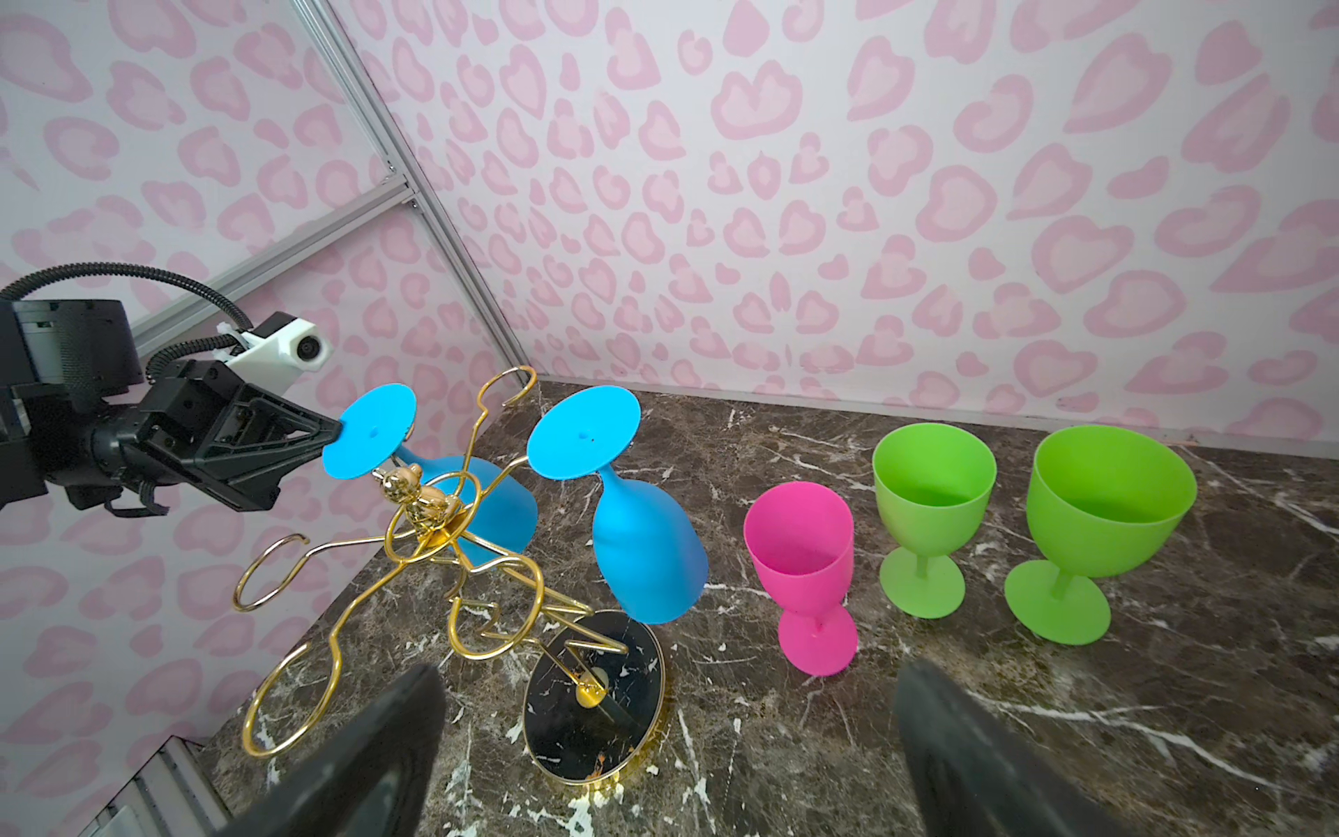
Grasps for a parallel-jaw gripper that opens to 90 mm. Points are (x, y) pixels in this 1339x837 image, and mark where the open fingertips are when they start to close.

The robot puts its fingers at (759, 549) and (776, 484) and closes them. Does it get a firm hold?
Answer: No

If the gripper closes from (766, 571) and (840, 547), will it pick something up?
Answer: No

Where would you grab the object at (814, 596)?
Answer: [[750, 568], [860, 552]]

